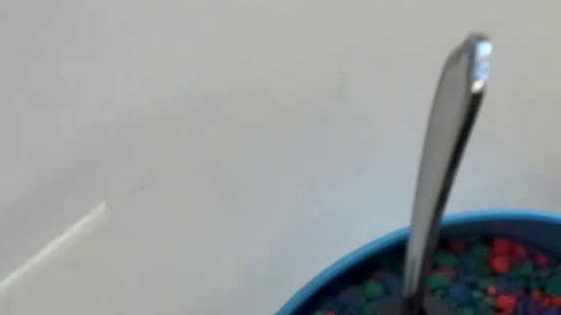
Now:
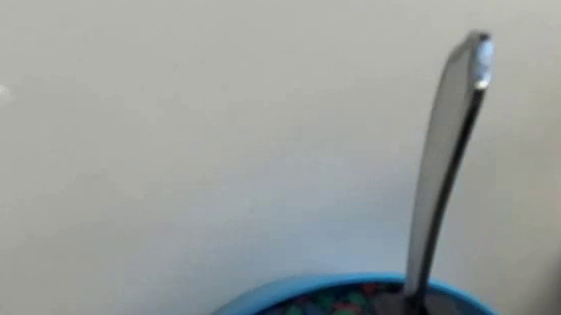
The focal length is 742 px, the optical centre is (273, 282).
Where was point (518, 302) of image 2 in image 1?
out of view
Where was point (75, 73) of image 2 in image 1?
[88, 78]
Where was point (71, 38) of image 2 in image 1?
[76, 42]
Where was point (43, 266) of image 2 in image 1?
[102, 294]
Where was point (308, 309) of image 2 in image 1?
[391, 279]
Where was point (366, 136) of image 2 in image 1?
[423, 78]
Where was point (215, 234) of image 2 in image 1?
[278, 225]
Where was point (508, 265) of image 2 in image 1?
out of view
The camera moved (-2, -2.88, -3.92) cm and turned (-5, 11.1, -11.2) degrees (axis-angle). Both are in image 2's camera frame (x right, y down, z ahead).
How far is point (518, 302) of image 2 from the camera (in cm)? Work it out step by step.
Match in image 1: out of view, so can't triangulate
Depth ≈ 35.7 cm
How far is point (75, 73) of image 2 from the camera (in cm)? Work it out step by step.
Match in image 1: (88, 78)
Lens distortion: small
Corrected for the turn = (88, 78) rotated by (5, -11.1, 11.2) degrees = (-27, -60)
Shift in y = -60 - 73 = -133 px
Pixels from centre = -60 - 282 = -342 px
Depth = (focal length * move down - pixels from centre * move ahead) / shift = (742 * (-2.88) - (-342) * (-3.92)) / (-133) = (-2136.96 - 1340.64) / (-133) = -3477.6 / (-133) = 26.1 cm
